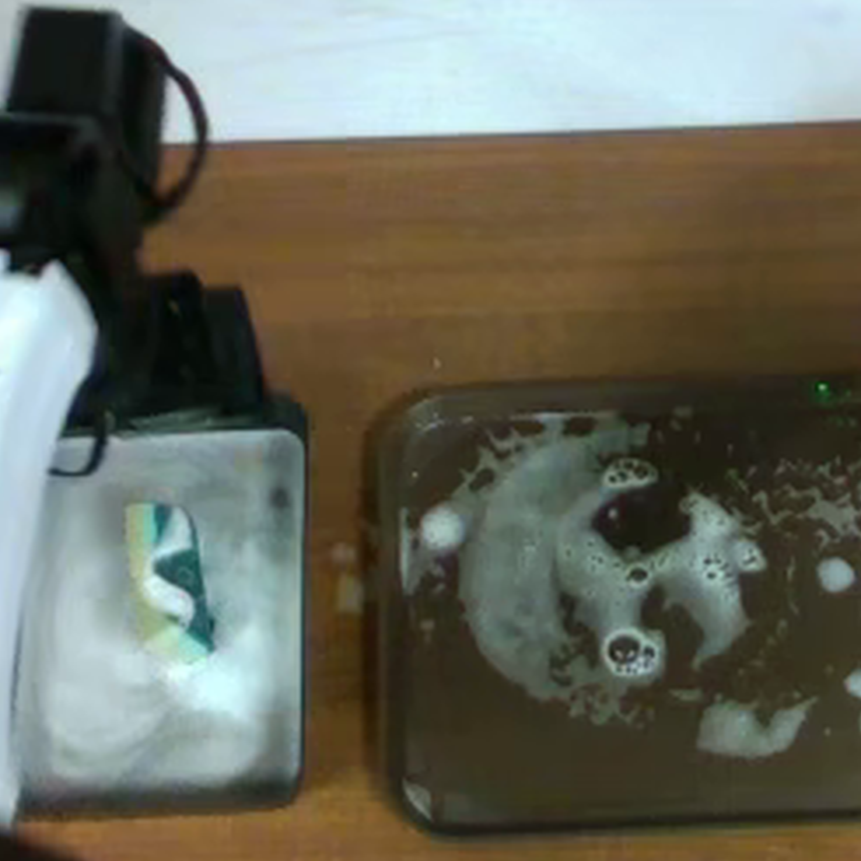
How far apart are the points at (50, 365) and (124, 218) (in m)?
0.07
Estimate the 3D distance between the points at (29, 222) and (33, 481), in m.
0.08
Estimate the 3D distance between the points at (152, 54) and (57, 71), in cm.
4.8
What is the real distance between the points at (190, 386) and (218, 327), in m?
0.04
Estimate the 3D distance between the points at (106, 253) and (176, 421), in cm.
16.9
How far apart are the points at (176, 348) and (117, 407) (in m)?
0.04
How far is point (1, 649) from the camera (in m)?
0.51
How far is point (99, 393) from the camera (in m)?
0.66
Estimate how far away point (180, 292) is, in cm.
70.6
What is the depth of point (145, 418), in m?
0.69
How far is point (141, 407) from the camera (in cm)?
69.5
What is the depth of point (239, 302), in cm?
73.7
